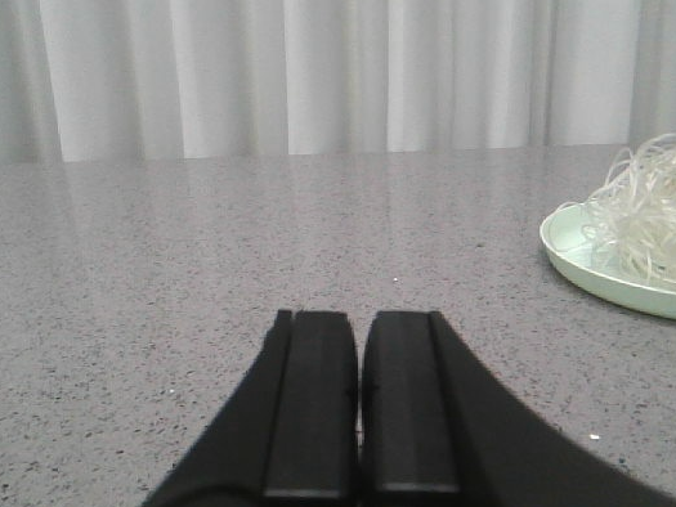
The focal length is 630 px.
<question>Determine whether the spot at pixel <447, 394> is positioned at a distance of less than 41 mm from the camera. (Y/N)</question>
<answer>N</answer>
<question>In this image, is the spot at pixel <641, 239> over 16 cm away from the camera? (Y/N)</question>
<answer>Y</answer>
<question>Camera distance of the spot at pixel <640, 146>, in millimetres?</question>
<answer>Close to 774 mm.</answer>
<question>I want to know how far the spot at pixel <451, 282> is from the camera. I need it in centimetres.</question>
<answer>It's roughly 41.5 cm from the lens.</answer>
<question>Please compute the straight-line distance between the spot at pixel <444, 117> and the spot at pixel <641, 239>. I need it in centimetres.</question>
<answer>About 46.9 cm apart.</answer>
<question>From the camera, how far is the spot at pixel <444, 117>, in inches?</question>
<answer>Its depth is about 32.1 in.</answer>
